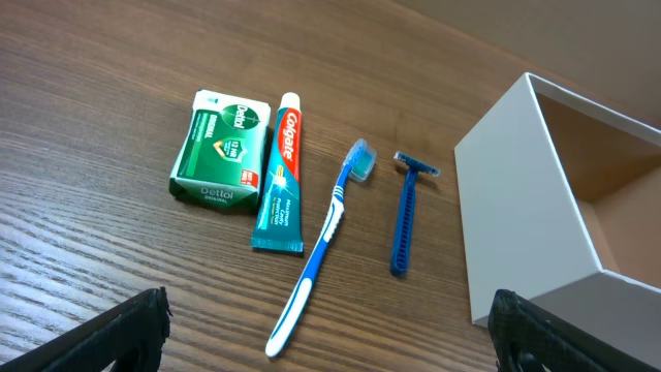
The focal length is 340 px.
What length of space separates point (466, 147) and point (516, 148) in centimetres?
7.8

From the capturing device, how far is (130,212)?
20.8 cm

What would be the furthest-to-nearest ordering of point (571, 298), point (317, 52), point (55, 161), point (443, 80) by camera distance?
point (443, 80) → point (317, 52) → point (55, 161) → point (571, 298)

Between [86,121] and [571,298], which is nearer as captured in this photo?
[571,298]

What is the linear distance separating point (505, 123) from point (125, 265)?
0.29 meters

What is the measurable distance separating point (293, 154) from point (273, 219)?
0.06 meters

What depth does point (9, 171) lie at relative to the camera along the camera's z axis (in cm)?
19.8

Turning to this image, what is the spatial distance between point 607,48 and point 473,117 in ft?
1.15

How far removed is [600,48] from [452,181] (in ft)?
1.51

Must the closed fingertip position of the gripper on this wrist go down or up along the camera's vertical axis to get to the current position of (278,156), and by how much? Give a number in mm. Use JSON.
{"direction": "up", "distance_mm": 56}

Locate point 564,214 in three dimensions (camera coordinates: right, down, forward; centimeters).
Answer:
(13.4, 1.6, 19.2)

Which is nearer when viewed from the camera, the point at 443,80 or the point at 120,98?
the point at 120,98

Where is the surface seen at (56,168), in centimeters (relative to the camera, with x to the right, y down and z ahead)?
(-17.4, -1.1, 20.8)

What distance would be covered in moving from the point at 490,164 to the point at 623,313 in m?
0.13

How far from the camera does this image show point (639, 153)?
1.053 ft

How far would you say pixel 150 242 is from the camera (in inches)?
7.93

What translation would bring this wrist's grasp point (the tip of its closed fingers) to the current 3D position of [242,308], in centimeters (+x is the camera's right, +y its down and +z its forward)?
(-5.3, 3.8, 10.2)

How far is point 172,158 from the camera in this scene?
0.786 ft

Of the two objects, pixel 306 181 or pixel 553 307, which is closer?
pixel 553 307

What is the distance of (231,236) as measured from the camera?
0.22 metres

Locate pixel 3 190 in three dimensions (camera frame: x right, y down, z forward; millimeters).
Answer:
(-189, 2, 191)

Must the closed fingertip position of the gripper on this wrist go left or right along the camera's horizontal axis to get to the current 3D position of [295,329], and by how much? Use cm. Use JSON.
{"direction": "left", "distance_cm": 2.1}

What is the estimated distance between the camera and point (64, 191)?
202 millimetres

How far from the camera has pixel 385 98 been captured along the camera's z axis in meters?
0.37

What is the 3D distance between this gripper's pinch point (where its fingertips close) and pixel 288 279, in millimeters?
127

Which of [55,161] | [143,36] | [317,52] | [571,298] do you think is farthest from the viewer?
[317,52]

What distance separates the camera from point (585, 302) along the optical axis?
18.7 centimetres
